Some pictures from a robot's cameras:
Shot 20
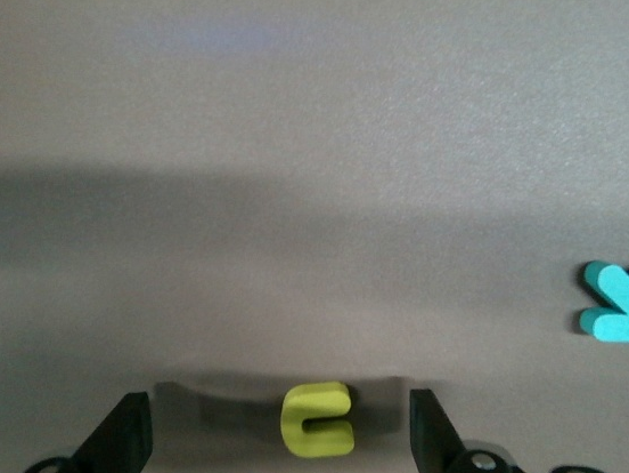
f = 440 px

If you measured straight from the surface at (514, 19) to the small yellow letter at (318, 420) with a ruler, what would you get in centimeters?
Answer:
The direct distance between the surface at (514, 19) and the small yellow letter at (318, 420) works out to 14.6cm.
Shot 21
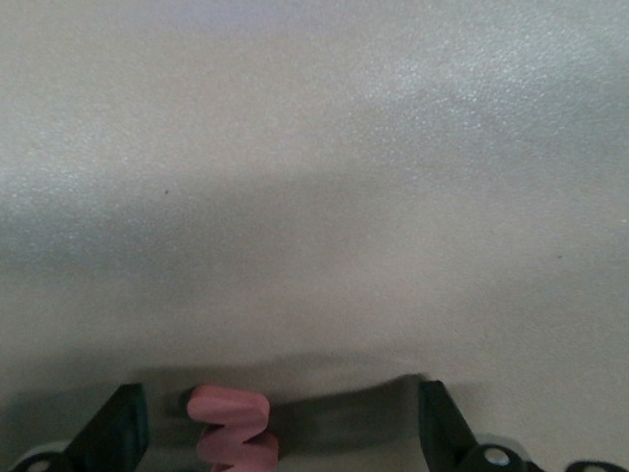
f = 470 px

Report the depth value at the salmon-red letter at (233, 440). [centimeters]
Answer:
The photo places the salmon-red letter at (233, 440) at a depth of 14.5cm.
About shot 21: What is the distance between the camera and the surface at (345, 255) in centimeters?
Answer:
The surface at (345, 255) appears at a camera distance of 14.3cm.
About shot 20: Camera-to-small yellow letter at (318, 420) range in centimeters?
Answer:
Relative to the camera, the small yellow letter at (318, 420) sits at a depth of 15.4cm.
